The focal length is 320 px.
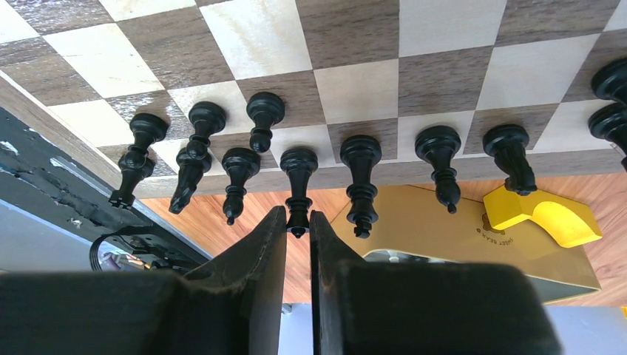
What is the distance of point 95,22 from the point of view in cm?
10.6

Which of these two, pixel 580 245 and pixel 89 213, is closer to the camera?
pixel 580 245

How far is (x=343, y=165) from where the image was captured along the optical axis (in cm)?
16.6

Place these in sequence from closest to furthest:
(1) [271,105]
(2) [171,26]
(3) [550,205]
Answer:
(2) [171,26], (1) [271,105], (3) [550,205]

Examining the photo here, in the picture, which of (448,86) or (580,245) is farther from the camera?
(580,245)

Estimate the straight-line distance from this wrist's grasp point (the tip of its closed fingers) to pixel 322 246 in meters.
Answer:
0.055

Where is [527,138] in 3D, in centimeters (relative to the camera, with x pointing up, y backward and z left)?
(1.6, -13.3, -9.2)

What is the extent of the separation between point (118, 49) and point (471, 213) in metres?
0.227

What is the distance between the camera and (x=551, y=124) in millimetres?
132

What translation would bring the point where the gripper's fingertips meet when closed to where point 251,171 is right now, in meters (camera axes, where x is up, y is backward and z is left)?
(0.020, -0.012, 0.024)

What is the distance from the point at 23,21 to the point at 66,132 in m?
0.063

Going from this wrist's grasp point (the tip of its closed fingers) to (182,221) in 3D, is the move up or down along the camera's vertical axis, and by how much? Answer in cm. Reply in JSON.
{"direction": "down", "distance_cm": 2.5}

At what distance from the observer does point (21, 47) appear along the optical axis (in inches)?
4.56

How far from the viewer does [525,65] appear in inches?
4.31

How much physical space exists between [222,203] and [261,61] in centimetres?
16.9

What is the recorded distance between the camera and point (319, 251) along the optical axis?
0.092m

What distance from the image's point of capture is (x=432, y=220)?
212 mm

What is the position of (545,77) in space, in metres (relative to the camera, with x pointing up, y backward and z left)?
(0.035, -0.113, -0.084)

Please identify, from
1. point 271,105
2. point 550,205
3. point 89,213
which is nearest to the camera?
point 271,105

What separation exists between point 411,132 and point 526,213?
0.114 m

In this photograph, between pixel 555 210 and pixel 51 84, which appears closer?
pixel 51 84

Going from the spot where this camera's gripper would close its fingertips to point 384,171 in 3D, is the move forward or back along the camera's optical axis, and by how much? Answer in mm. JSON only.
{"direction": "forward", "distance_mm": 19}

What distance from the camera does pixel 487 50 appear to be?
10.6 cm

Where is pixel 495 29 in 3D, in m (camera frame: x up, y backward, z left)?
(0.046, -0.099, -0.059)

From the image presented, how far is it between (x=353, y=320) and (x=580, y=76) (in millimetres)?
132

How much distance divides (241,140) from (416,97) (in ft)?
0.267

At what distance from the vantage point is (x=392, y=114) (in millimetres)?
133
